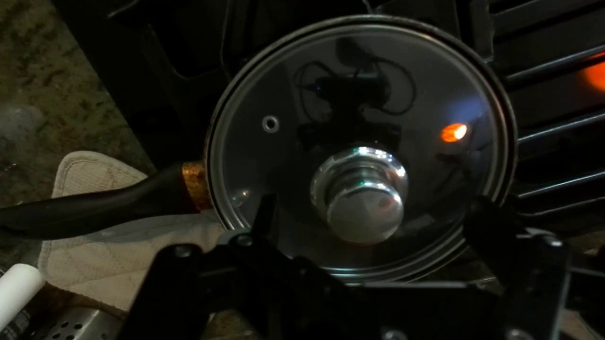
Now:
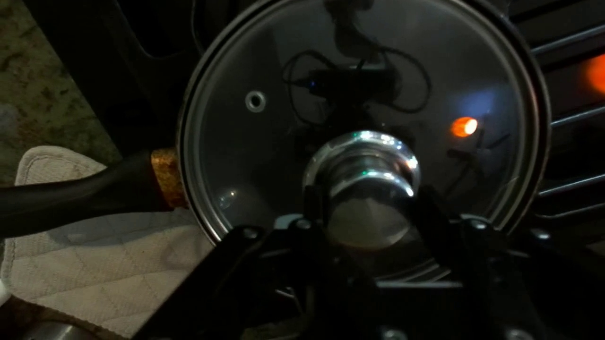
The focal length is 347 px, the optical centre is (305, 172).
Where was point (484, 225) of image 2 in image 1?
on the gripper
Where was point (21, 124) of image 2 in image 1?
[60, 131]
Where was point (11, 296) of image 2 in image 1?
[46, 284]
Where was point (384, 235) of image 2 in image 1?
[378, 232]
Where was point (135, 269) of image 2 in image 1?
hidden
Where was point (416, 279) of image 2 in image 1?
[412, 272]
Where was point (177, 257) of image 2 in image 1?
hidden
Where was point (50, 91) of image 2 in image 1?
[87, 103]
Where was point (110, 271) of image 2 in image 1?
[137, 262]
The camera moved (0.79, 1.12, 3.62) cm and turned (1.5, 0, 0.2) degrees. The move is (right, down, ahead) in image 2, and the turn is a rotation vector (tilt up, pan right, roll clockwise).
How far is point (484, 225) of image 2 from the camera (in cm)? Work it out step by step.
In image 1: it moves with the camera, so can't triangulate
Estimated depth ~ 12.5 cm
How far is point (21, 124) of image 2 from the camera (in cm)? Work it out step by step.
In image 1: (60, 131)
Lens distortion: small
Without the rotation = (60, 131) rotated by (-1.5, 0, -0.2) degrees = (61, 141)
Disparity in x = 61 - 21 = 40 px
Pixels from centre = 61 - 305 = -244 px
Depth = (focal length * move right - pixels from centre * move ahead) / disparity = (347 * 0.79 - (-244) * 3.62) / 40 = (274.13 - (-883.28)) / 40 = 1157.41 / 40 = 28.9 cm
